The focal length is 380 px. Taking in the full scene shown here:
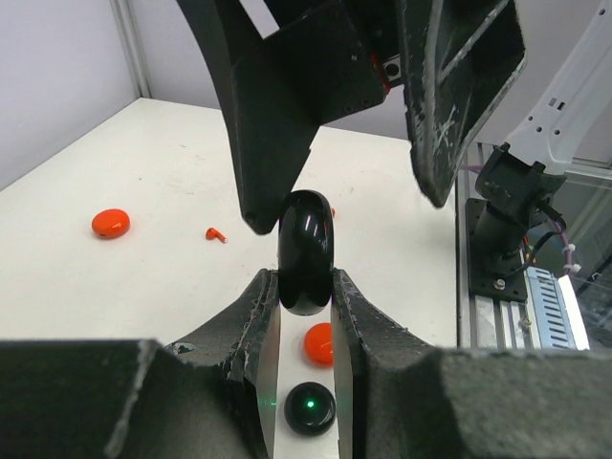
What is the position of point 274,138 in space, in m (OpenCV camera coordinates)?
(-0.014, -0.041, 0.162)

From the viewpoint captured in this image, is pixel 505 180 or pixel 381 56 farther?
pixel 505 180

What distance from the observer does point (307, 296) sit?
0.426 ft

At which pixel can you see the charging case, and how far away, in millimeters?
(306, 245), 128 millimeters

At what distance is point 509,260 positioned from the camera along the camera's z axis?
50.2cm

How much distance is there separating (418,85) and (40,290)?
0.510m

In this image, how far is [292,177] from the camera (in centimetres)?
16.8

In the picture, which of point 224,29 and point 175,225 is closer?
point 224,29

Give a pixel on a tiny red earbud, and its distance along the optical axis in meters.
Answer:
[216,233], 0.527 meters

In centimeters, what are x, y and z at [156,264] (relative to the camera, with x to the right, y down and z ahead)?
(-19.6, 4.1, 48.9)

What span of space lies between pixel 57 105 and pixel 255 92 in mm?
707

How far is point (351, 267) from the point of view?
497 mm

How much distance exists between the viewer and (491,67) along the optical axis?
137mm

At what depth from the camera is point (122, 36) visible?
795 millimetres

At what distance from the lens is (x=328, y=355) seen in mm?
384

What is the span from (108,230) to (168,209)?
0.299 feet

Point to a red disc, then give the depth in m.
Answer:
(111,222), 0.519 m

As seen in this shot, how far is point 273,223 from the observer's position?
155mm

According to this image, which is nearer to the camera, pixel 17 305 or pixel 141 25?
pixel 17 305

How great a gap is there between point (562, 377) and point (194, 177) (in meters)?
0.647

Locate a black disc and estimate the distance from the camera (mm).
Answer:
(310, 409), 340 mm
